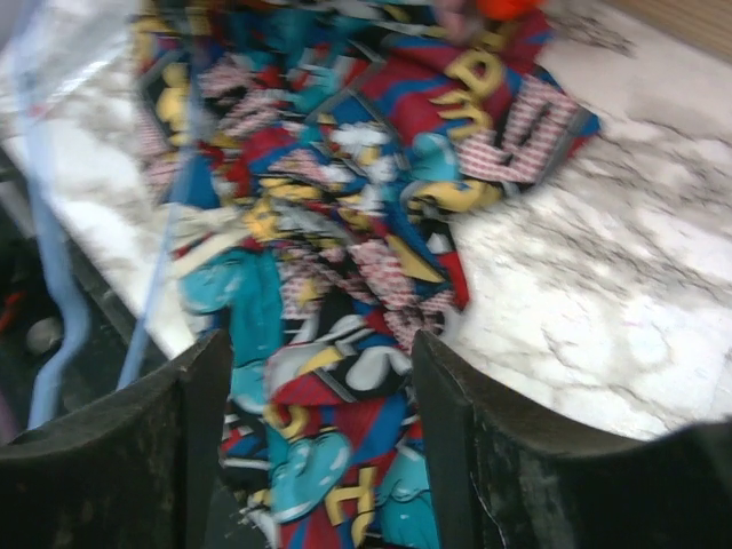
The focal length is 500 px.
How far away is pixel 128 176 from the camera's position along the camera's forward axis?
17.16 inches

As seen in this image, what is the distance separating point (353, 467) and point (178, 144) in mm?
293

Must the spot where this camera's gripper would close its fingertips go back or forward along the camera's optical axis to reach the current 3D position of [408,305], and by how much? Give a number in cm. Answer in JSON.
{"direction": "forward", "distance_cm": 14.7}

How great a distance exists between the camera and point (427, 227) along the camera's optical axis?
0.33 meters

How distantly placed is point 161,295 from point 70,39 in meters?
0.32

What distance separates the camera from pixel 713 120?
31.3cm

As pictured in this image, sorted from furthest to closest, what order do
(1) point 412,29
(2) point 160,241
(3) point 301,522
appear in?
(2) point 160,241 → (1) point 412,29 → (3) point 301,522

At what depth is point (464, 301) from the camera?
32.0 cm

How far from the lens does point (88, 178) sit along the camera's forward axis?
1.474ft

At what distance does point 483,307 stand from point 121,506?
27.4 cm

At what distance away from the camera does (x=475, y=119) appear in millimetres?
353

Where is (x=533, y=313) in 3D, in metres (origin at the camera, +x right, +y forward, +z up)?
(0.104, 0.313, -0.025)

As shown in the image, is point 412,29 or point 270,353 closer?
point 270,353

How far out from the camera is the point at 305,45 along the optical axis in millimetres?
401

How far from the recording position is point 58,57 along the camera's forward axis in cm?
50.4

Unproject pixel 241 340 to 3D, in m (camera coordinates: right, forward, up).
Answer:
(-0.087, 0.341, -0.046)

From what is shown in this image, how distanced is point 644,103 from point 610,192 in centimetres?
6.5

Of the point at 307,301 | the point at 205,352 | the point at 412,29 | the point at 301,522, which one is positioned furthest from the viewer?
the point at 412,29

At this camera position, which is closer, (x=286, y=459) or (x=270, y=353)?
(x=286, y=459)

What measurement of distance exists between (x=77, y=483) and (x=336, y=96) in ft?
1.21

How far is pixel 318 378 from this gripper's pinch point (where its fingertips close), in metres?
0.15

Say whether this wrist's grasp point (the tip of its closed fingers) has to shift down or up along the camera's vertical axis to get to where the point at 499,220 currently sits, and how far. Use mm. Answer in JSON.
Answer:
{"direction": "up", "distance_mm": 56}

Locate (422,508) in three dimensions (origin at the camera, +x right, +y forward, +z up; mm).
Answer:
(34, 300, -142)

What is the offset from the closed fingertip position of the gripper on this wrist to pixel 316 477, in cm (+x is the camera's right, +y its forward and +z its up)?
(-1.5, 12.6, -9.4)

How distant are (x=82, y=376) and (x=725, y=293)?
0.46 meters

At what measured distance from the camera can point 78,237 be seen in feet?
1.43
